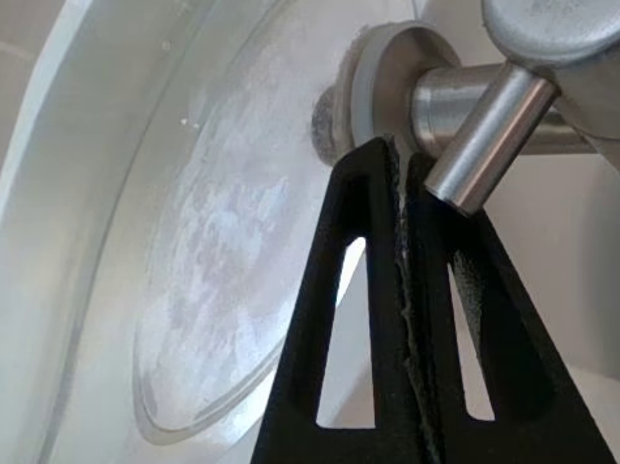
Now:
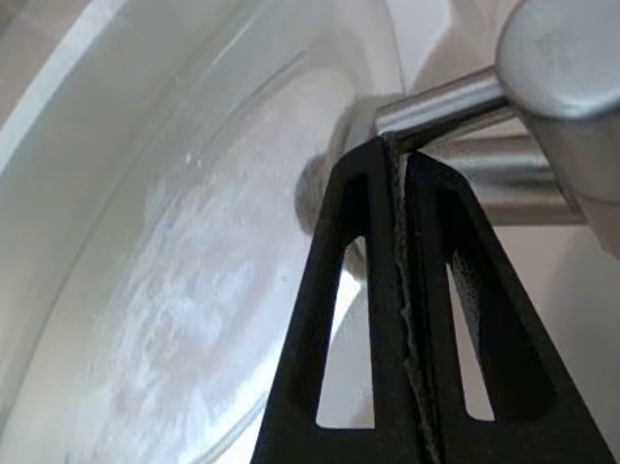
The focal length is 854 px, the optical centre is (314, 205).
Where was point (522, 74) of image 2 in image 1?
[512, 23]
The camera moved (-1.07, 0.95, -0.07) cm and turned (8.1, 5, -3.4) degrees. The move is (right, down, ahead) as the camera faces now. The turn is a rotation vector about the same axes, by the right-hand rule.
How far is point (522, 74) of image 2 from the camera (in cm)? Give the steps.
Same point in image 1: (512, 23)
Lens distortion: small
Corrected for the turn = (512, 23) rotated by (-8.1, -5, 3.4) degrees = (438, 158)
Parallax in x = 438 - 522 = -84 px
Pixels from centre = 438 - 314 = 124 px
Depth = (focal length * move right - pixels from centre * move ahead) / parallax = (854 * (-1.07) - 124 * (-0.07)) / (-84) = (-913.78 - (-8.68)) / (-84) = -905.1 / (-84) = 10.8 cm
